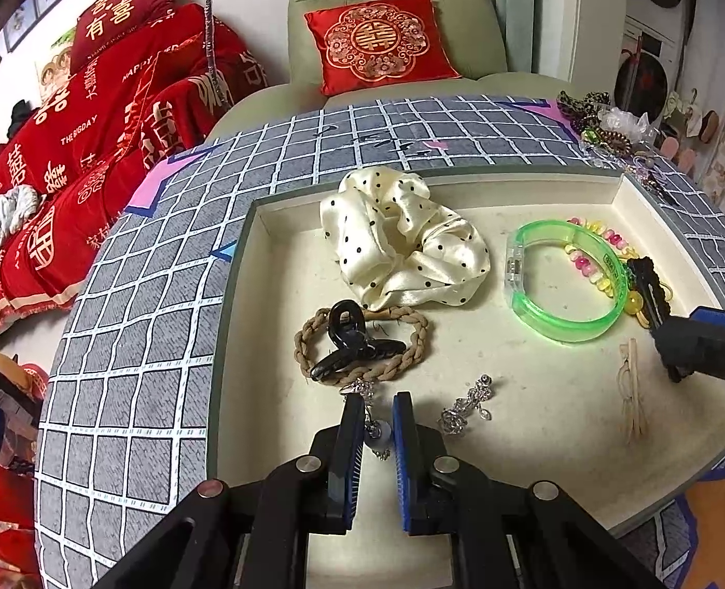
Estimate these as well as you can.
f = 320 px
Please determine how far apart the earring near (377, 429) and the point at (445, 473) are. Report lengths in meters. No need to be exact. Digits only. 0.05
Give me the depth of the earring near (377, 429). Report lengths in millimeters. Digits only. 123
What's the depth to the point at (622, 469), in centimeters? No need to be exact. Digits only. 10
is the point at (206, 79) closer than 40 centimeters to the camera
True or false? False.
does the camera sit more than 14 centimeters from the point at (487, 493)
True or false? False.
